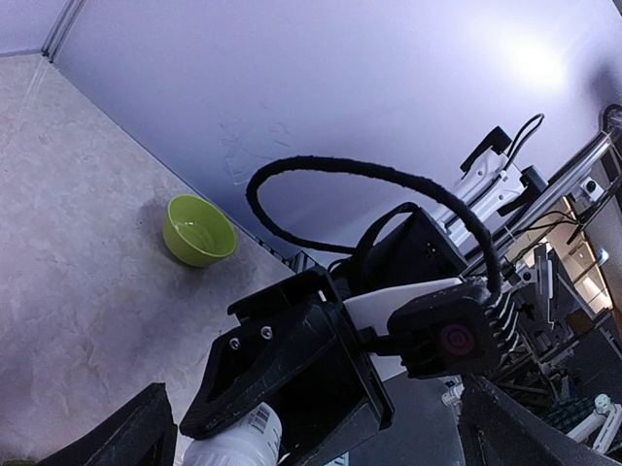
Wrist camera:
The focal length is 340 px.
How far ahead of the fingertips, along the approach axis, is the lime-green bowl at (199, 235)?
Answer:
~14.9 inches
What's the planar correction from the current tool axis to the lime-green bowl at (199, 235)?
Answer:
left by 6.5 inches, then down by 5.2 inches
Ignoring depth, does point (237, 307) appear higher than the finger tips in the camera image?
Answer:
yes
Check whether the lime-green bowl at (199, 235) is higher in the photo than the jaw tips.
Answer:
yes
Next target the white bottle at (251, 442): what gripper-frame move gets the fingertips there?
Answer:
left by 0.8 inches, then down by 0.7 inches, then back by 0.2 inches
